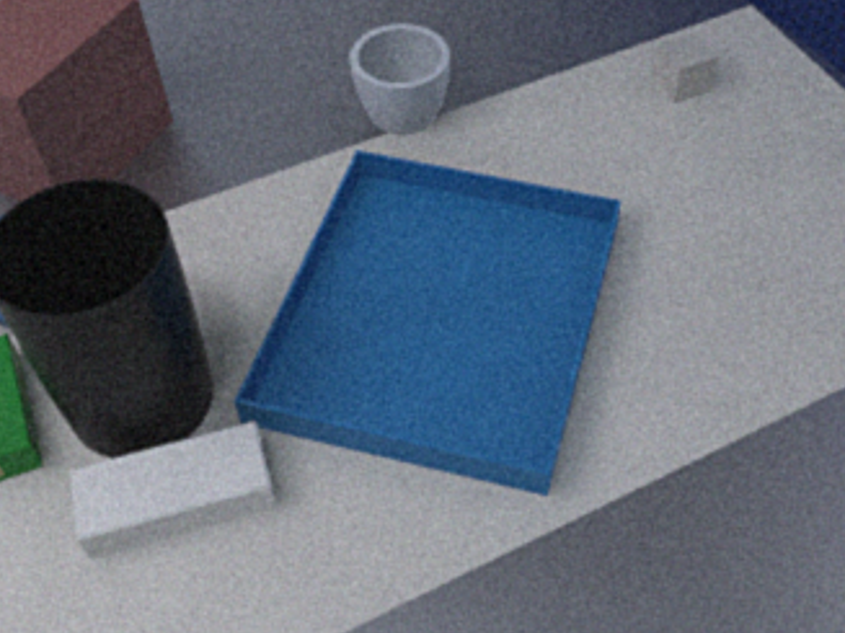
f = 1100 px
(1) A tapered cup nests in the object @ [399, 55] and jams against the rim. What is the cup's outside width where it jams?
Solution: 43 mm
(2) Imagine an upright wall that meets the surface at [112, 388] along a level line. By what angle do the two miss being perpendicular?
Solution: 89 deg
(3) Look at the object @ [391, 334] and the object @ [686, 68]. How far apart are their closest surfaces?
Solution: 96 mm
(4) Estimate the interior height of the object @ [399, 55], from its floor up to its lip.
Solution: 34 mm
